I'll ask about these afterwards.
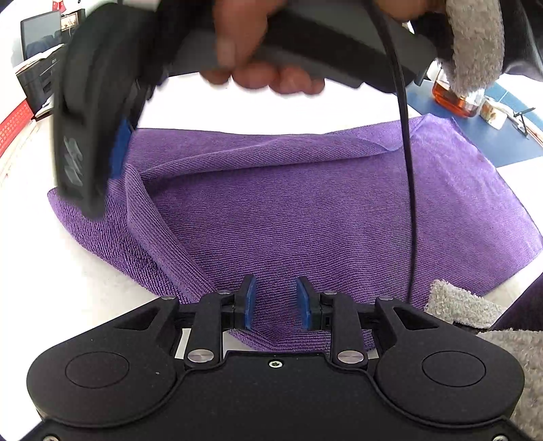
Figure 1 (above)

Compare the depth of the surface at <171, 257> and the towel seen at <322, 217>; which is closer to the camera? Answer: the surface at <171, 257>
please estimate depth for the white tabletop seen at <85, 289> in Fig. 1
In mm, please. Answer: 133 millimeters
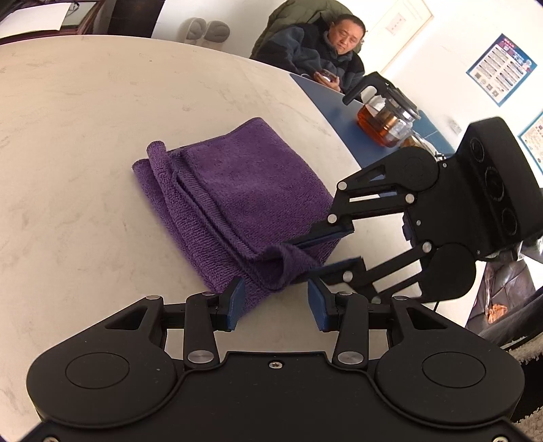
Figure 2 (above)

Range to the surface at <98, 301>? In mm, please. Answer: 117 millimeters
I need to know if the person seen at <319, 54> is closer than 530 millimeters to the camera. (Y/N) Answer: N
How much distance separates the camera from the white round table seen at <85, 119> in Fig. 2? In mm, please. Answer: 176 millimeters
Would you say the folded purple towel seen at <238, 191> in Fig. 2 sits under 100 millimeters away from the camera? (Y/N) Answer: N
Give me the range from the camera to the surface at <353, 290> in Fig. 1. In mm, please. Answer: 153 millimeters
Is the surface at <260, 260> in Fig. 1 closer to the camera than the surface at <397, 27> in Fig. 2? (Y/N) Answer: Y
